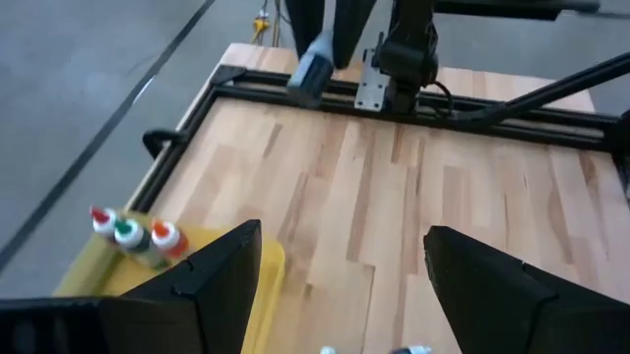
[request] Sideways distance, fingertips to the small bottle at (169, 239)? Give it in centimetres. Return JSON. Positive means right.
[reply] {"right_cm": -18.4}
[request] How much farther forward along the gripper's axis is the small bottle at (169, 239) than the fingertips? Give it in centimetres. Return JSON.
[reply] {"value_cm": 22.8}
